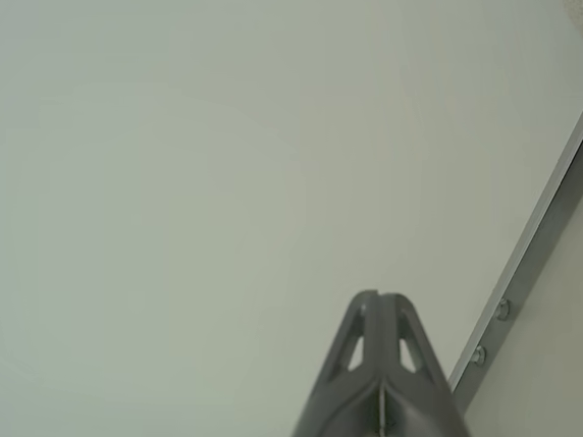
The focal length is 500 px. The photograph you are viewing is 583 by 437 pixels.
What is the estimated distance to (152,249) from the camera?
67.8cm

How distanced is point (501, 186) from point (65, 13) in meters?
0.55

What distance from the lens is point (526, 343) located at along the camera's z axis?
0.74 m

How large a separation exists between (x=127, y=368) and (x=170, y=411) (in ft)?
0.34

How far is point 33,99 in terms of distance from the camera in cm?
59.3

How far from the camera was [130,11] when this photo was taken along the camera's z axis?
22.21 inches

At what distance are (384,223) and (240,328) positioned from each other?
0.858 feet

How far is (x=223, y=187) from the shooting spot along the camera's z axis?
648mm

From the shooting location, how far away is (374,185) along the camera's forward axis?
65.3 centimetres

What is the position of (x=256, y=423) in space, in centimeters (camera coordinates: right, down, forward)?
(-5.8, 34.1, 82.0)

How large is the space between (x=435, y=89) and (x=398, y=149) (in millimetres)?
85

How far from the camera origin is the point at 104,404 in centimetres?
78.2

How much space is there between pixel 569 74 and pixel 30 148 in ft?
2.11

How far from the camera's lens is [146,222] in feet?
2.17

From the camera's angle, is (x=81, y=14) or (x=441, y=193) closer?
(x=81, y=14)

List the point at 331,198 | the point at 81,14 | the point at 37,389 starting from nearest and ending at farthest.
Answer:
the point at 81,14
the point at 331,198
the point at 37,389

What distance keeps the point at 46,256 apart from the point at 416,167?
0.48 m

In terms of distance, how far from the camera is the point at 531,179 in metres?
0.65

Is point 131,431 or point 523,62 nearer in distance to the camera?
point 523,62

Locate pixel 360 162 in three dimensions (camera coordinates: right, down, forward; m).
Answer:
(0.089, -0.071, 0.639)

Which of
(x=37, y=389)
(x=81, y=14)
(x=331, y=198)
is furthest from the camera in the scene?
(x=37, y=389)

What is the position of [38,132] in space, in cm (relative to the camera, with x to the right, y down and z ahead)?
(-27.8, -9.3, 60.8)

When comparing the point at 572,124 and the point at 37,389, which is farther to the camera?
the point at 37,389
